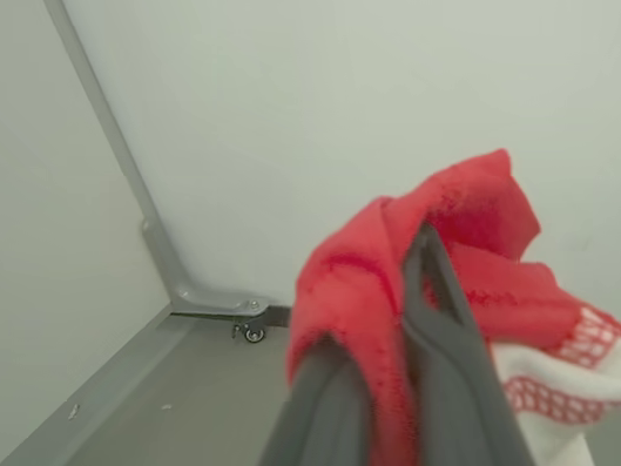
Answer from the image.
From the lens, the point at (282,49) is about 821 mm away.
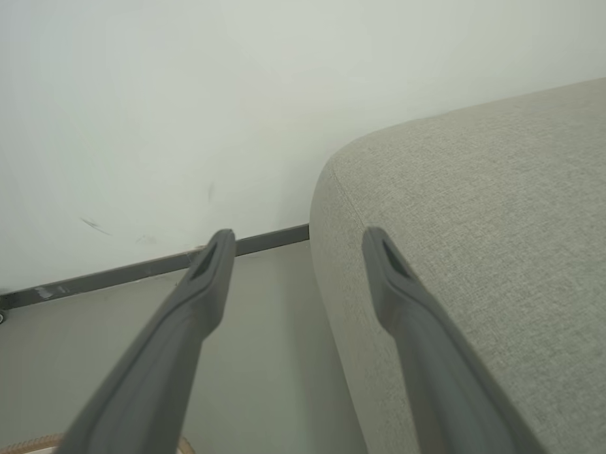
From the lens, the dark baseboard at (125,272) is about 762 mm away.
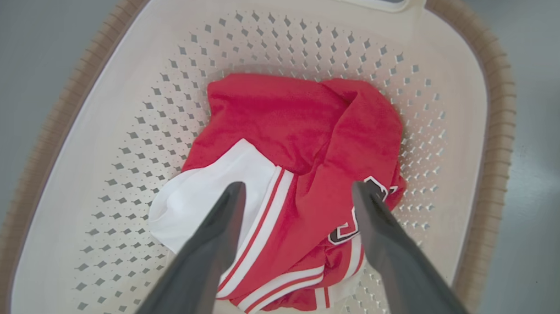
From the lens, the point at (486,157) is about 125 mm away.
